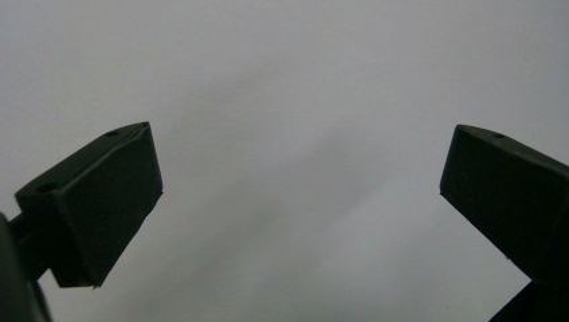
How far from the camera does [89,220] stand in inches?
2.42

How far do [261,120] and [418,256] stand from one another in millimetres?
117

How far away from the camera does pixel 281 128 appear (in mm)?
178

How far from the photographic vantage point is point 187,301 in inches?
5.38

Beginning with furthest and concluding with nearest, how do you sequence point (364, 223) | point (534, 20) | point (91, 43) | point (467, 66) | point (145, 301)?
point (534, 20) > point (467, 66) > point (91, 43) > point (364, 223) > point (145, 301)

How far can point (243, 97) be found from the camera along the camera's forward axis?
0.605 ft

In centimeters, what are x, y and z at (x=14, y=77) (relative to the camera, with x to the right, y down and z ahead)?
(-16.3, -5.1, 17.4)

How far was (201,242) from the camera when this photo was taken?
14.8cm

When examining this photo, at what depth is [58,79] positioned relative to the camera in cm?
17.7

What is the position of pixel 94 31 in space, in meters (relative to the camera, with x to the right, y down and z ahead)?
(-0.128, -0.087, 0.194)

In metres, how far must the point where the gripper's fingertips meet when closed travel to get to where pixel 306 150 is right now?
0.066

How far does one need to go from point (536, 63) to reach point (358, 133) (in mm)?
159

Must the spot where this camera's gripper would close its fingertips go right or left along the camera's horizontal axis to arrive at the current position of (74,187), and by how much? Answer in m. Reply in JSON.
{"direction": "left", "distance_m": 0.046}

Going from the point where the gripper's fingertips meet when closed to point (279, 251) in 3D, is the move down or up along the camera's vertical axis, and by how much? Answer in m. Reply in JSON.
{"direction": "down", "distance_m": 0.051}

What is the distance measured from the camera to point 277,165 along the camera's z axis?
6.61 inches

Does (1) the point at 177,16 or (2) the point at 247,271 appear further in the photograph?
(1) the point at 177,16

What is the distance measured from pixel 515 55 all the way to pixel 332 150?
0.564ft

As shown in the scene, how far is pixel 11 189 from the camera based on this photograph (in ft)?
0.491

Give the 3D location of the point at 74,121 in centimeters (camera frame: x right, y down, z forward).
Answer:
(-12.2, -2.3, 16.7)

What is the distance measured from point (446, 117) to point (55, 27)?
0.875 feet

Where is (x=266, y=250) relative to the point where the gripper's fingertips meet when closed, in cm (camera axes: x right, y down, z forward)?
(-1.4, 5.0, 4.1)

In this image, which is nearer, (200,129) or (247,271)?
(247,271)

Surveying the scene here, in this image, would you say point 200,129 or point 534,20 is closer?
point 200,129

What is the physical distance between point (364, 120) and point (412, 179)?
0.153 feet

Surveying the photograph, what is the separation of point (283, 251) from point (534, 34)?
262 millimetres

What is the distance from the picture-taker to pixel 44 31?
0.625ft

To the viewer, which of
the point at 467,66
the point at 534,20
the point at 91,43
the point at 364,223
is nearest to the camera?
the point at 364,223
